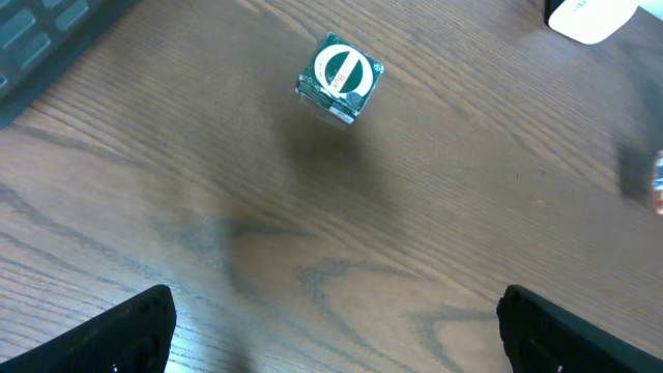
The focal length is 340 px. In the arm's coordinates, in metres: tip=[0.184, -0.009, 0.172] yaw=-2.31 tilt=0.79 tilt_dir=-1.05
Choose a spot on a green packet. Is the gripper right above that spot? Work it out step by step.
Green packet: at (339, 77)
Going straight down, the gripper lands at: (262, 292)
Gap right in the picture ≈ 0.053 m
Gap up in the picture ≈ 0.187 m
Picture right, in the arm's axes = (cos(yaw), sin(yaw)) = (cos(-2.31), sin(-2.31)) = (-0.674, -0.739)
Picture up, in the arm's axes = (-sin(yaw), cos(yaw)) = (0.739, -0.674)
Move = gap right * picture right + gap up * picture up = 0.053 * (-0.674, -0.739) + 0.187 * (0.739, -0.674) = (0.102, -0.165) m
New position = tip + move = (0.184, -0.009) + (0.102, -0.165) = (0.286, -0.174) m
Length of the move = sqrt(0.102^2 + (-0.165)^2) = 0.194 m
Lined up (within 0.02 m)? 0.194 >= 0.02, so no
